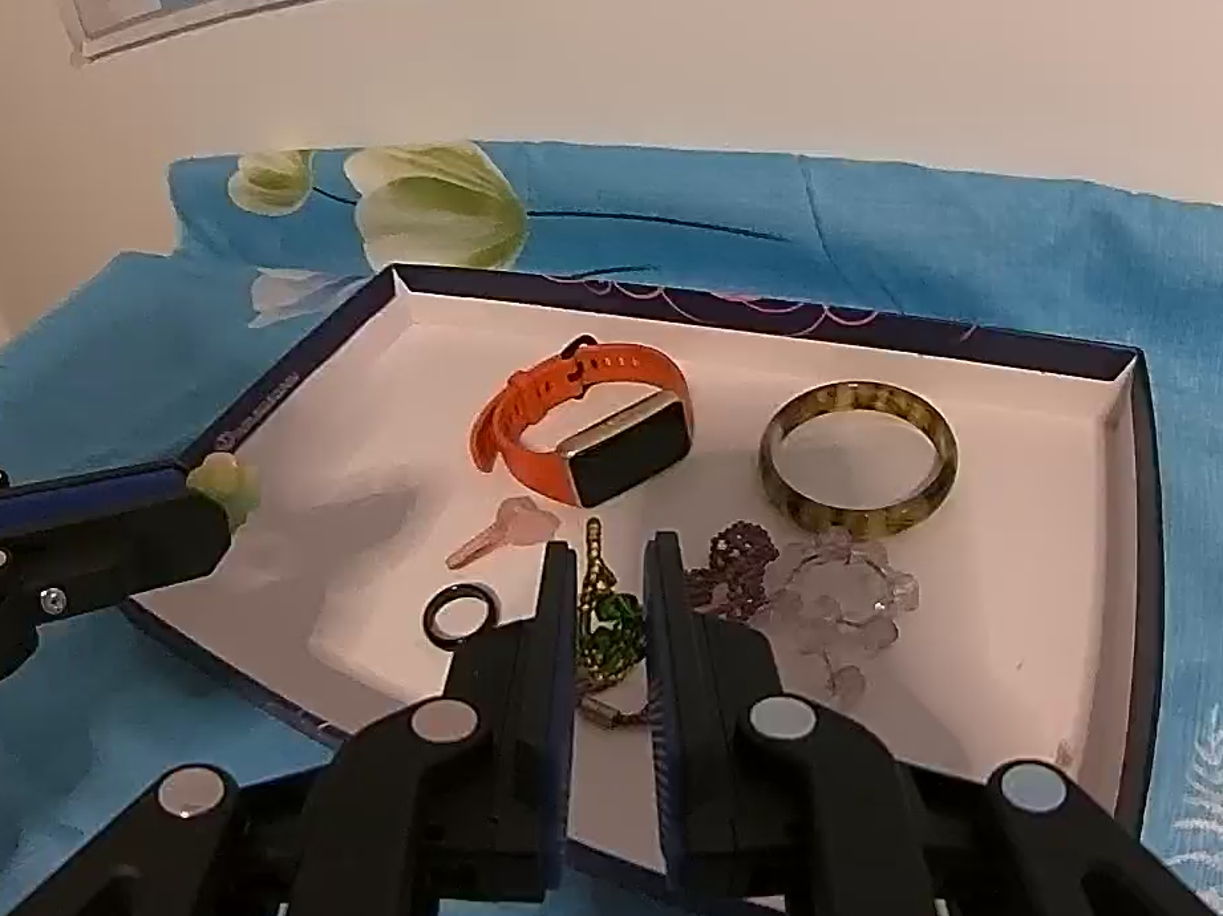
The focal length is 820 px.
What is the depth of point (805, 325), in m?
0.270
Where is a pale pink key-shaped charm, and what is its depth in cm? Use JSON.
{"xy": [521, 522], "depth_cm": 24.8}
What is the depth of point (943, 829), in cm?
6.7
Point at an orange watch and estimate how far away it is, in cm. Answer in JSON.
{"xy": [647, 438], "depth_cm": 24.8}
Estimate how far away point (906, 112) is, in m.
0.302
